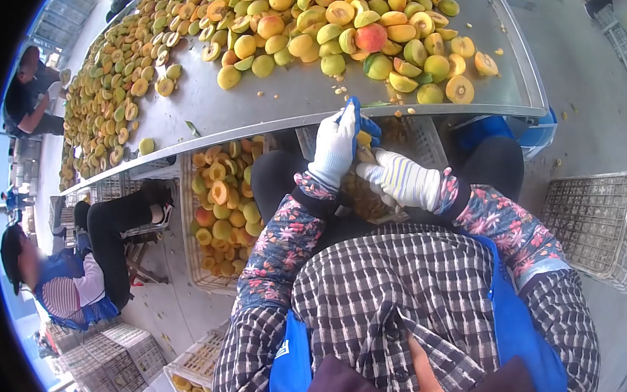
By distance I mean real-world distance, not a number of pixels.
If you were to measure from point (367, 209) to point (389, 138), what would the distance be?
0.273 metres

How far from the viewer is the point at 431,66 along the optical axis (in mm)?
401

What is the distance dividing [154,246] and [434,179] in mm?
1368

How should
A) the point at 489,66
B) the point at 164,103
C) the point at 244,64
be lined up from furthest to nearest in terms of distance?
the point at 164,103
the point at 244,64
the point at 489,66

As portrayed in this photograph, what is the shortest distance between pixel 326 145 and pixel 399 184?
0.412 ft

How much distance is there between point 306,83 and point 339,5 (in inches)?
8.16

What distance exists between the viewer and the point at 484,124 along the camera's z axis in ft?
1.890

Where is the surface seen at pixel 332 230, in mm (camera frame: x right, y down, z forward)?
(32, 60, 412)

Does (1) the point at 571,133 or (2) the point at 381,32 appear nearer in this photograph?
(2) the point at 381,32

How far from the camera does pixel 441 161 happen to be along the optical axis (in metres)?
0.558

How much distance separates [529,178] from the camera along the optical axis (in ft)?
2.369

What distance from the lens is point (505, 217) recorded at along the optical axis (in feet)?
0.804

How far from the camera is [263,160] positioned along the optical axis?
1.474 feet

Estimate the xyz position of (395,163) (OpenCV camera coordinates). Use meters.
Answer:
(0.112, -0.044, 0.310)

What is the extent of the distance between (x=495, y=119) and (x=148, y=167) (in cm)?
132.9

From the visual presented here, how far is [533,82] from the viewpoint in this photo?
1.126ft

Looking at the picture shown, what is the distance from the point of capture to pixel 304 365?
17.2 centimetres

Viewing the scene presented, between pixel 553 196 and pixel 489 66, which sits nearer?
pixel 489 66

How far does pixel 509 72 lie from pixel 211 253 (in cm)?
111.2

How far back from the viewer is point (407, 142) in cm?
82.4

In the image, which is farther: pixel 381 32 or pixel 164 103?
pixel 164 103

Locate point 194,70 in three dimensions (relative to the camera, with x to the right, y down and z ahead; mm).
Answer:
(-375, -366, 578)

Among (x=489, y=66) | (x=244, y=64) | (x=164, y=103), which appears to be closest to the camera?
(x=489, y=66)
